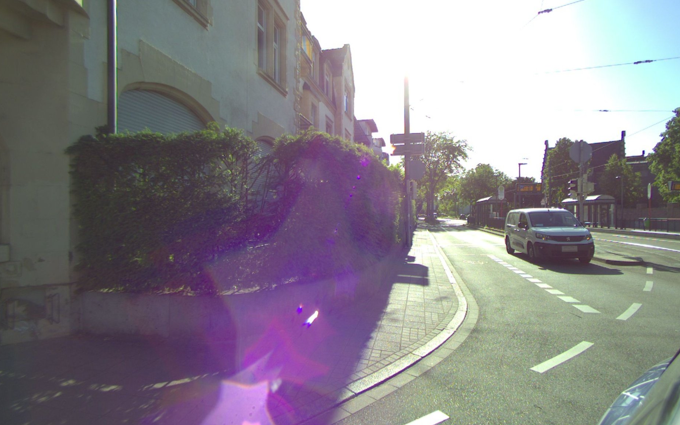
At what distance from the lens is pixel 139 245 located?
13.8ft

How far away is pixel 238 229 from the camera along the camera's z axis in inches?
170

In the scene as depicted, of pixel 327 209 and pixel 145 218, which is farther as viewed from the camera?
pixel 327 209

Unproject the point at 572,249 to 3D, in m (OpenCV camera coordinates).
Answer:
(7.31, 1.12, 11.51)

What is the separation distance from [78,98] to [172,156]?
1.51m

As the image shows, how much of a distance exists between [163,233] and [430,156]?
65276mm

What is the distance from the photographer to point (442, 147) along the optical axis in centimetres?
6555

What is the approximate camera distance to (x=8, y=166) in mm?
4155

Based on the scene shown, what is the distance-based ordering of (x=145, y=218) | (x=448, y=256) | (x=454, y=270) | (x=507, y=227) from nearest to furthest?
1. (x=145, y=218)
2. (x=454, y=270)
3. (x=448, y=256)
4. (x=507, y=227)

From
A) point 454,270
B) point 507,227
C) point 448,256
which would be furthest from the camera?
point 507,227

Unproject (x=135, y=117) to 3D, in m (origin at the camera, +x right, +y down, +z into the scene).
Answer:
(-3.14, -1.42, 5.65)

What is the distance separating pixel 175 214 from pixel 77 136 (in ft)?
5.45

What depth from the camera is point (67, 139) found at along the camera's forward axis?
4374 mm

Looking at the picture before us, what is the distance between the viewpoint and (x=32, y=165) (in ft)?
13.8

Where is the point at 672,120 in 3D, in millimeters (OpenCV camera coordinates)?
(51079, -13551, 56250)

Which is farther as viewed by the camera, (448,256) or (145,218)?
(448,256)

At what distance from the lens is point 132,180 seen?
4220 millimetres

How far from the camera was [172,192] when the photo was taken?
4.18 meters

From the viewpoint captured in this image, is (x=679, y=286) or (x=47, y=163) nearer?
(x=47, y=163)

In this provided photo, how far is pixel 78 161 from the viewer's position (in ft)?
14.5

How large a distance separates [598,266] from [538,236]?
5.93 feet

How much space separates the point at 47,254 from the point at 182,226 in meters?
1.69

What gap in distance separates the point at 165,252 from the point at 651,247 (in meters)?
20.2
